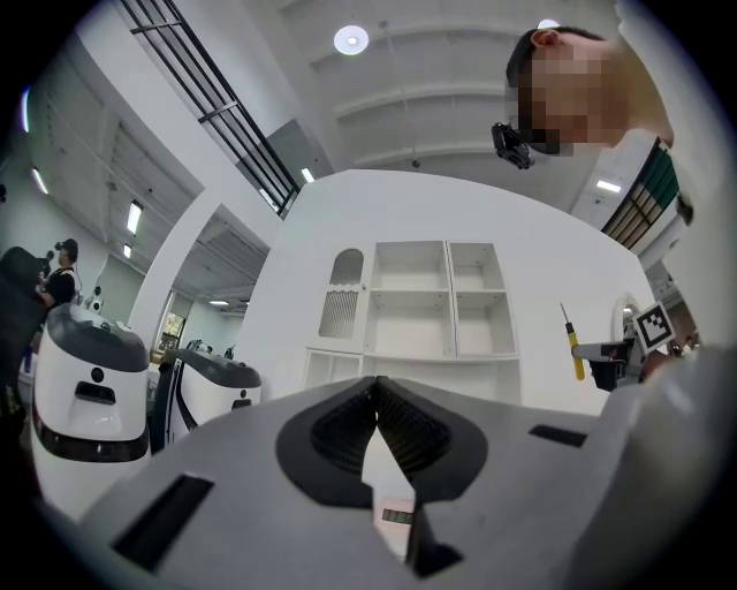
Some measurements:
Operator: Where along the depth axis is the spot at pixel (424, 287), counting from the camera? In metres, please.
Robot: 1.07 m.
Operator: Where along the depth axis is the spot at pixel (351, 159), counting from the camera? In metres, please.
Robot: 4.16 m.
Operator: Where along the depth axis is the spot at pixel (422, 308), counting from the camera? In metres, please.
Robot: 1.02 m.
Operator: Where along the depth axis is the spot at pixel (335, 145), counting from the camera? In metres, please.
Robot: 3.34 m.
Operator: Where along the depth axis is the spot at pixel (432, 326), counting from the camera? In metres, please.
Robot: 0.96 m.
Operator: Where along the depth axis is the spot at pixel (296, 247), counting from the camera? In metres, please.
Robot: 1.71 m.
